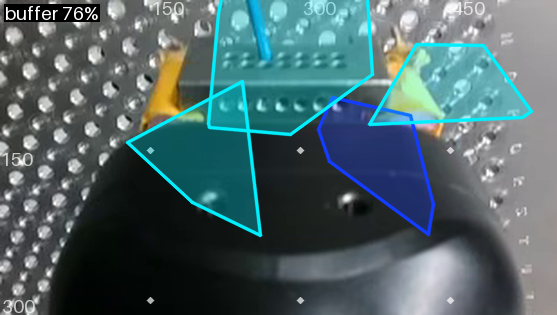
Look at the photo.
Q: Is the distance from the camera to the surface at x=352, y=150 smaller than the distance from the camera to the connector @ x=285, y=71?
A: Yes
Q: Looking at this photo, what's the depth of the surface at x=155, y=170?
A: 8.5 cm
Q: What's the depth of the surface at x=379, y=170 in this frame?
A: 8.3 cm
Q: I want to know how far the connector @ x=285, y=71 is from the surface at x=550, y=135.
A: 21.6 cm
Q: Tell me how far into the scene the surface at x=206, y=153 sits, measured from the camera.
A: 8.7 cm
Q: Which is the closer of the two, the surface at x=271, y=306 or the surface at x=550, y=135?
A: The surface at x=271, y=306
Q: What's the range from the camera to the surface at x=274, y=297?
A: 6.8 cm
